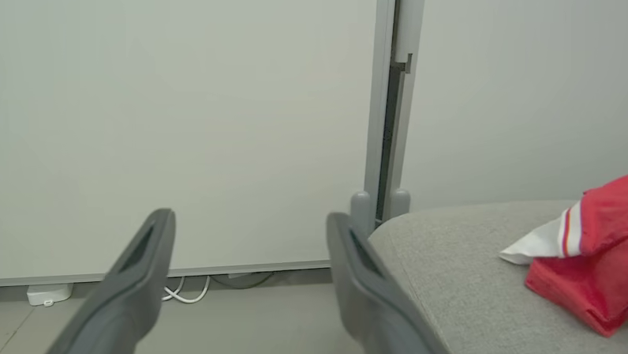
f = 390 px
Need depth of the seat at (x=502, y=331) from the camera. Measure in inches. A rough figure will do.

~12 in

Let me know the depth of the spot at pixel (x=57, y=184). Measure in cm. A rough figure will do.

~69 cm

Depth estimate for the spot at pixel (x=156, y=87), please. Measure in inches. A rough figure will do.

~26 in

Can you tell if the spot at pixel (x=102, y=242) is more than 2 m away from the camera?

No

